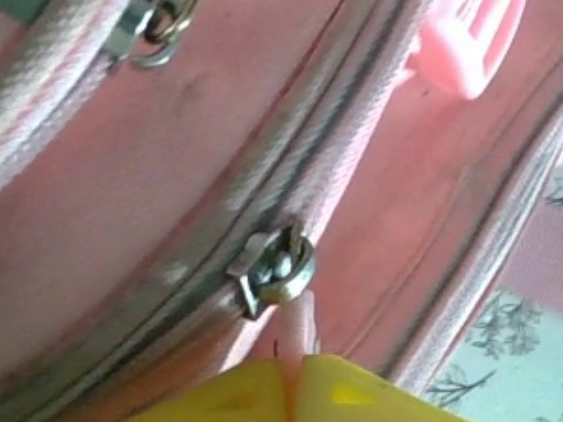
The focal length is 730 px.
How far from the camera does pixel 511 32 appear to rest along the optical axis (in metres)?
0.138

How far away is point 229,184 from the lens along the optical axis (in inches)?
3.93

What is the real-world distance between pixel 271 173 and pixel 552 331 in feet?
0.370

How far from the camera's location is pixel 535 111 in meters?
0.146

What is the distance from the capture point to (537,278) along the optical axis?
18.5 centimetres

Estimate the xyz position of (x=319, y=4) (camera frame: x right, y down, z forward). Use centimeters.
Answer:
(0.6, -3.1, 10.7)

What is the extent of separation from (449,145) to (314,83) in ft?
0.164

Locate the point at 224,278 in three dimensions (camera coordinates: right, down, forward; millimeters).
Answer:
(-8, 9, 99)

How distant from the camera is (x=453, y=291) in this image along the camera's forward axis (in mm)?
139

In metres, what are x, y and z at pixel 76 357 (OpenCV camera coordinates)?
(-0.027, 0.019, 0.097)

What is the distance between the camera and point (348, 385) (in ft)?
0.281

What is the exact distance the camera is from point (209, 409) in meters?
0.080

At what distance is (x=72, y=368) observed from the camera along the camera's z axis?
97 millimetres

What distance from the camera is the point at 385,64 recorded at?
0.354 feet

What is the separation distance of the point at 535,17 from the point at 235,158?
81mm
